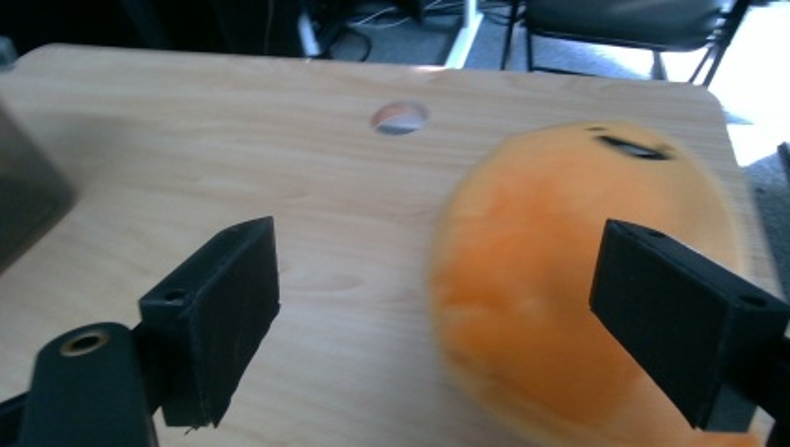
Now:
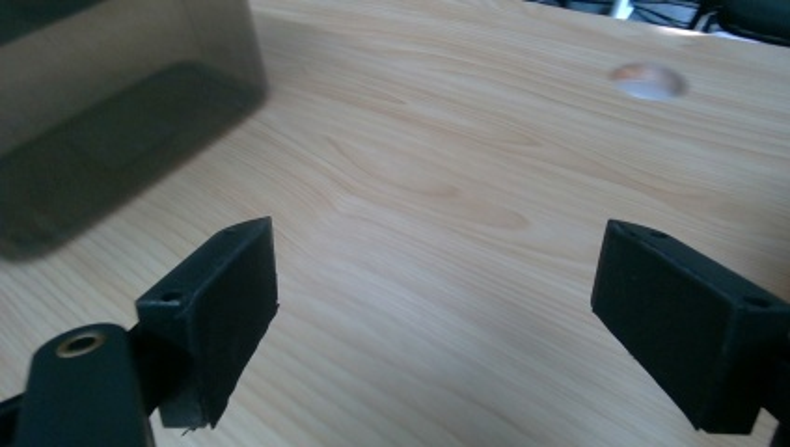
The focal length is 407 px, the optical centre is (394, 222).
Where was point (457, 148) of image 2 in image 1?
[240, 212]
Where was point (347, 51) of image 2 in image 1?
[153, 137]
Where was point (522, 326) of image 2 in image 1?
[276, 356]
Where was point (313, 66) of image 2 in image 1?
[121, 158]
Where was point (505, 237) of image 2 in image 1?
hidden
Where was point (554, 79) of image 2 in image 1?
[326, 131]
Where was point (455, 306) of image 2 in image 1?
hidden
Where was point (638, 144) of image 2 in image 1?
[383, 177]
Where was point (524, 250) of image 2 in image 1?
[285, 291]
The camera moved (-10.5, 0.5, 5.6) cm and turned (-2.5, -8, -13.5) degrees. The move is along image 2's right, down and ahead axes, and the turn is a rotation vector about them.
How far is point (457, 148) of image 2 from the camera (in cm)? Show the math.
Match in image 1: (240, 212)
Lens distortion: small
Corrected for the turn = (240, 212) rotated by (2.5, 8, 13.5) degrees = (309, 167)
Disparity in x = 309 − 457 = -148 px
Pixels from centre = 309 − 394 = -85 px
Depth = (focal length × move right − pixels from centre × move ahead) / disparity = (407 × (-10.5) − (-85) × 5.6) / (-148) = (-4273.5 − (-476)) / (-148) = -3797.5 / (-148) = 25.7 cm
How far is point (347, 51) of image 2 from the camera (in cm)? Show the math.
Match in image 1: (153, 137)
Lens distortion: small
Corrected for the turn = (153, 137) rotated by (2.5, 8, 13.5) degrees = (248, 80)
Disparity in x = 248 − 347 = -99 px
Pixels from centre = 248 − 394 = -146 px
Depth = (focal length × move right − pixels from centre × move ahead) / disparity = (407 × (-10.5) − (-146) × 5.6) / (-99) = (-4273.5 − (-817.6)) / (-99) = -3455.9 / (-99) = 34.9 cm
